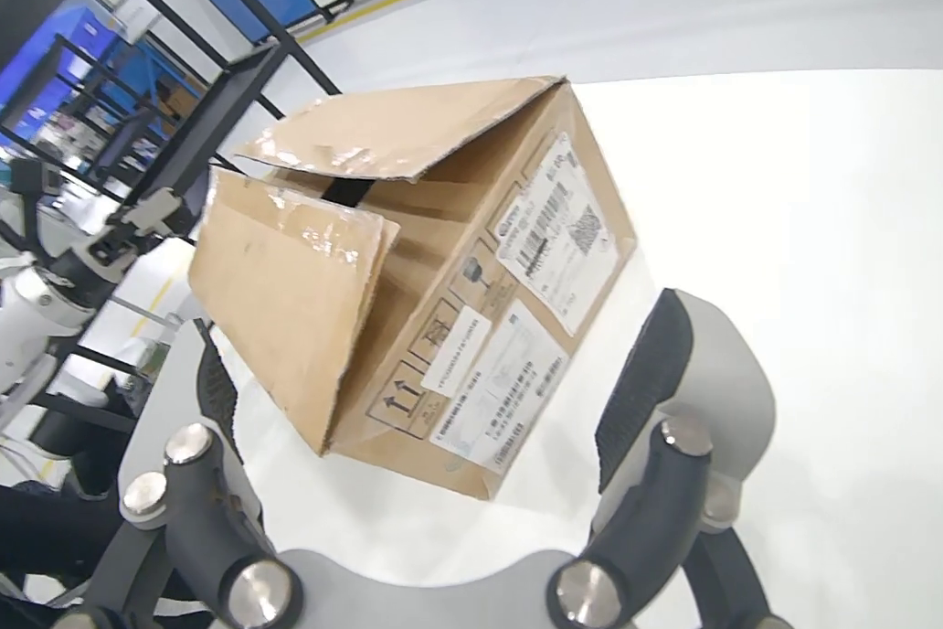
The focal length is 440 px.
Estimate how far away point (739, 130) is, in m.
0.340
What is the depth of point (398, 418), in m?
0.239
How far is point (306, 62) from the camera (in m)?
0.879
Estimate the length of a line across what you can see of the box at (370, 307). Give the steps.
Real size ≈ 22.6 cm
Edge pixels: (299, 433), (498, 82)
Size in the image = sqrt((498 - 299)^2 + (433 - 82)^2) = 403 px
